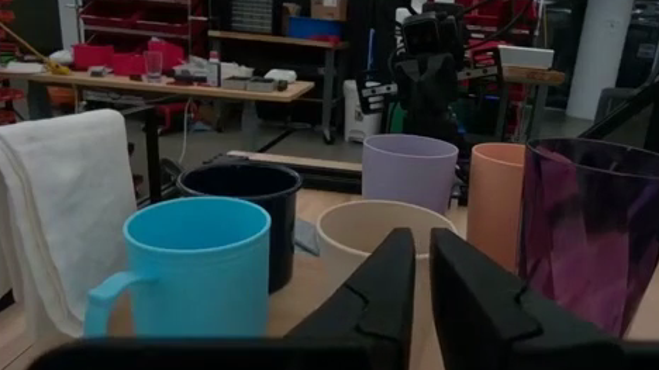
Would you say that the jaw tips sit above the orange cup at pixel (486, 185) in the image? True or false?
false
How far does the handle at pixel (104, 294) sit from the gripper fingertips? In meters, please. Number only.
0.198
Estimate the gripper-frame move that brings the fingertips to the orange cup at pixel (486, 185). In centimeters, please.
right by 6.7; down by 7.6; forward by 24.0
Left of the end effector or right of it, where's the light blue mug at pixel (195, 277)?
left
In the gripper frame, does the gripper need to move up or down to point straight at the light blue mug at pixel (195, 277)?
down
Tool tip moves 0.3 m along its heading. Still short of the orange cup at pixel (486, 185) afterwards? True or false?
false
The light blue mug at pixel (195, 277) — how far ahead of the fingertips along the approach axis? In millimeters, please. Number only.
124
